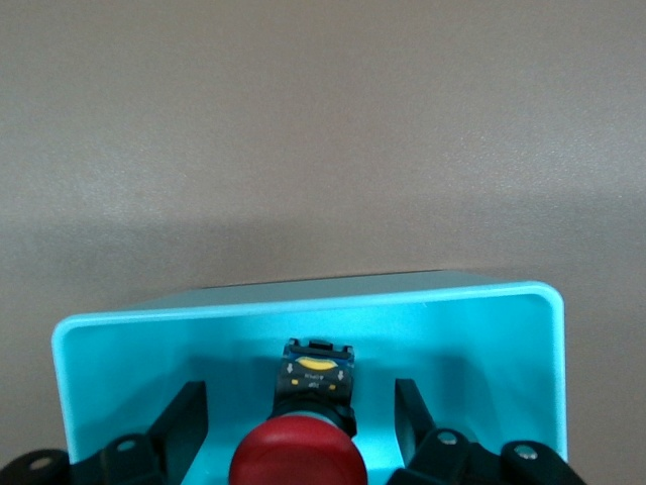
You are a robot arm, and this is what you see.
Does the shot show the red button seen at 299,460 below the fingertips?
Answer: yep
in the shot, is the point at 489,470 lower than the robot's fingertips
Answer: yep
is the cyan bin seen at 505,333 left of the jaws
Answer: nope
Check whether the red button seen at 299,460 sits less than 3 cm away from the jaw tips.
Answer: nope
